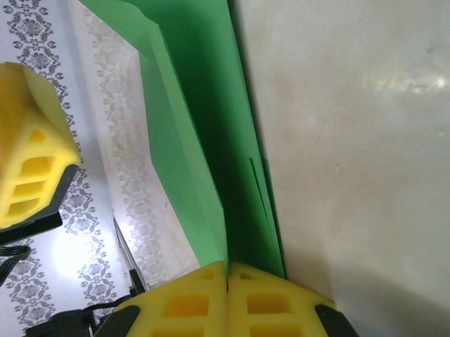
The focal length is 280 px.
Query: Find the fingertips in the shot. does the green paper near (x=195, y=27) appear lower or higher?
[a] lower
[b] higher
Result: b
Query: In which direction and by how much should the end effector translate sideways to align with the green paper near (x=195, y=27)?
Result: Left 0.4 inches.
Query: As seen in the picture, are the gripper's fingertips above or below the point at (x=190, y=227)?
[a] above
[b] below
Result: b
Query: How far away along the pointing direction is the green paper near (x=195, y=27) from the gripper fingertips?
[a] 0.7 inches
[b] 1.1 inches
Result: b
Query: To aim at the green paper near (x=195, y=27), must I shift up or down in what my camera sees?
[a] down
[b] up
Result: b
